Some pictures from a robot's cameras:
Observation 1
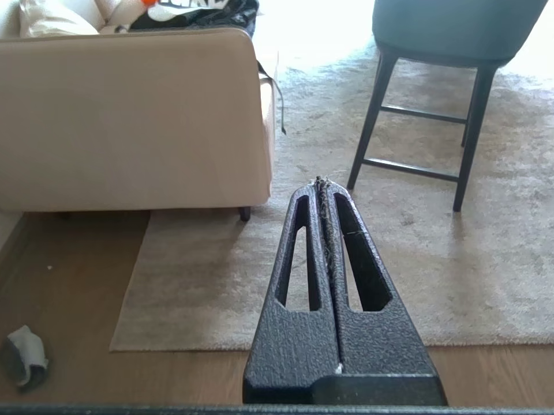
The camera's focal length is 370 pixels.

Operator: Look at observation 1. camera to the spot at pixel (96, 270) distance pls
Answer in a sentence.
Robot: The camera is 118.0 centimeters from the spot at pixel (96, 270).
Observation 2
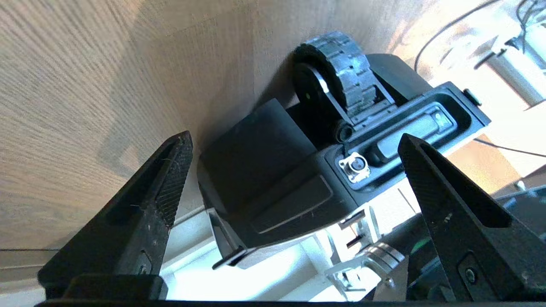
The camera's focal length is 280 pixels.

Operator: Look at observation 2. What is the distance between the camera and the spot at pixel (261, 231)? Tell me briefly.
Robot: Approximately 36.2 centimeters.
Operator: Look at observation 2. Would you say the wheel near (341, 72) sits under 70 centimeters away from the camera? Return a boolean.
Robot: True
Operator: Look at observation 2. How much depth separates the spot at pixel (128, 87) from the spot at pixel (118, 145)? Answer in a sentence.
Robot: It's 8.3 centimeters farther away.
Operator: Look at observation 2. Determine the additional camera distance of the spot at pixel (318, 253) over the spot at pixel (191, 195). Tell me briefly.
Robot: Approximately 31.8 centimeters.
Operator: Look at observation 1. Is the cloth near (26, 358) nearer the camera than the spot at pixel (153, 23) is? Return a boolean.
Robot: True
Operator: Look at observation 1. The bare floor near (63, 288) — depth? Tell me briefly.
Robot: About 114.5 centimeters.
